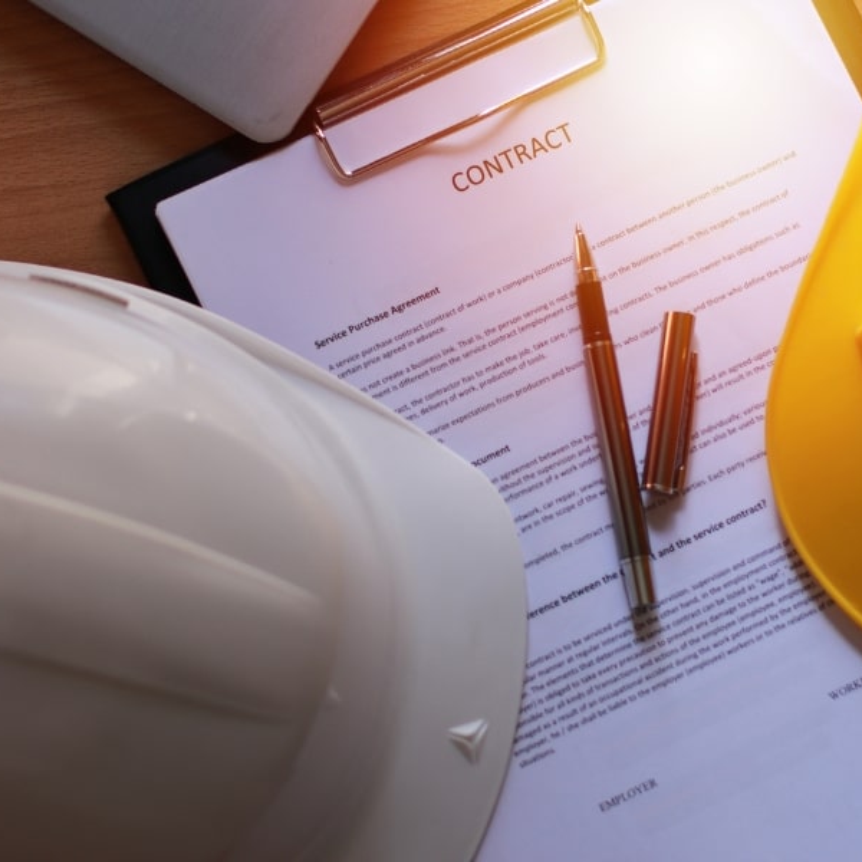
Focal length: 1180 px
I need the length of the pen cap near (671,407). Use cm. A rough figure will do. Write numbers in words.
=> six centimetres
How wide is the ballpoint pen near (614,430), for grasping purposes (cm)? A rough figure will do. Write numbers in words.
=> one centimetre
In the real world, how long is the ballpoint pen near (614,430) (cm)? A rough figure will do. Write numbers in words.
=> twelve centimetres
